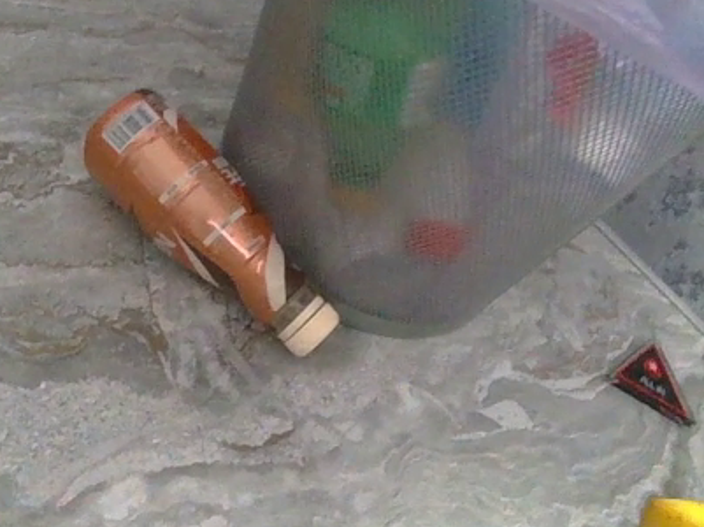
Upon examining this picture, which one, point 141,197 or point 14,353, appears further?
point 141,197

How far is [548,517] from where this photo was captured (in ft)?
1.280

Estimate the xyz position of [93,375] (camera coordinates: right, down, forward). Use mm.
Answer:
(-124, 53, 320)

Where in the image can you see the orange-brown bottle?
(197, 215)

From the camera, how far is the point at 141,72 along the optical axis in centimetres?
46.3

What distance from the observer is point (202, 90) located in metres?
0.480

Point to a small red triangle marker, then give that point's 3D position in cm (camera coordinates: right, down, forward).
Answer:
(650, 380), at (20.5, 8.1, 48.8)

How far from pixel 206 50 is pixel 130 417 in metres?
0.301

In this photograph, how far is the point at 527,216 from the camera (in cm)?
33.5

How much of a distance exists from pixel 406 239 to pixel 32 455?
0.204 metres

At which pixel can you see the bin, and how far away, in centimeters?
[462,125], 30.8 centimeters

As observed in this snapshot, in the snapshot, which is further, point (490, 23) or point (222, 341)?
point (222, 341)

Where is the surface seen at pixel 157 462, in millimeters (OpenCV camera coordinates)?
(-90, 92, 309)

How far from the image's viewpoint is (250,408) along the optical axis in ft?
1.139

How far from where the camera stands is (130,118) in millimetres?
345

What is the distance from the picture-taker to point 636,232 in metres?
0.674

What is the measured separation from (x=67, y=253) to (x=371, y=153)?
167 mm

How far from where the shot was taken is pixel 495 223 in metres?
0.340

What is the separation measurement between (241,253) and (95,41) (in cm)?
21.9

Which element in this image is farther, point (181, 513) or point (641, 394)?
point (641, 394)
